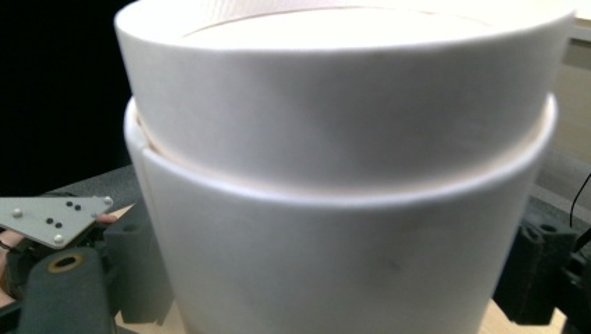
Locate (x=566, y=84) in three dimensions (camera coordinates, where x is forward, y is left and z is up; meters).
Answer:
(1.286, -1.160, 0.353)

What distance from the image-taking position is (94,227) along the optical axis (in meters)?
0.26

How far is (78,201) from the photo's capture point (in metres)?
0.26

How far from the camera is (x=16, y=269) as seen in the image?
239 millimetres

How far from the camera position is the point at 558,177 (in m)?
1.64

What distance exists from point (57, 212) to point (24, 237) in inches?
1.05

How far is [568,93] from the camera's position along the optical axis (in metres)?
1.29

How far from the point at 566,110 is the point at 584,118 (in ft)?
0.23

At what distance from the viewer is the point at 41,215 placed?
0.790 ft

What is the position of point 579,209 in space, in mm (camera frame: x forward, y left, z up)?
(1446, -1364, -206)

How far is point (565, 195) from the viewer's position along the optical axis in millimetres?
1534

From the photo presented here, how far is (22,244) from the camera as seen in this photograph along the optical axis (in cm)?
23.5

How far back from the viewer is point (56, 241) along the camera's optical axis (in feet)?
0.78

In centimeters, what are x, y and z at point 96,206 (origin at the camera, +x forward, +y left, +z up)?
(26.5, 17.5, -3.5)
